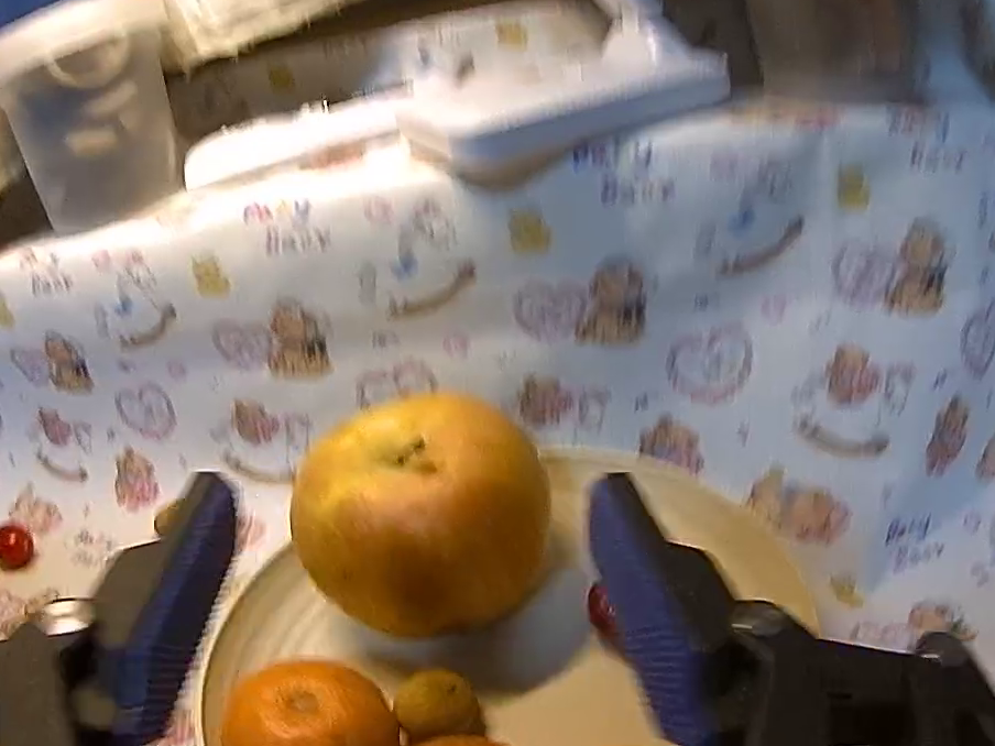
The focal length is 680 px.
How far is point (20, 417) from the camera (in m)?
0.344
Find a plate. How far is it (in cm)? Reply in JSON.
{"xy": [557, 694], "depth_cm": 18.7}
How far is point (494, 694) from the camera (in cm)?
19.2
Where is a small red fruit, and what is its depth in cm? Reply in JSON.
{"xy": [13, 546], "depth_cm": 29.5}
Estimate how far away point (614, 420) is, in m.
0.275
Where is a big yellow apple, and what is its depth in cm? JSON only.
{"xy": [423, 496], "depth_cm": 18.7}
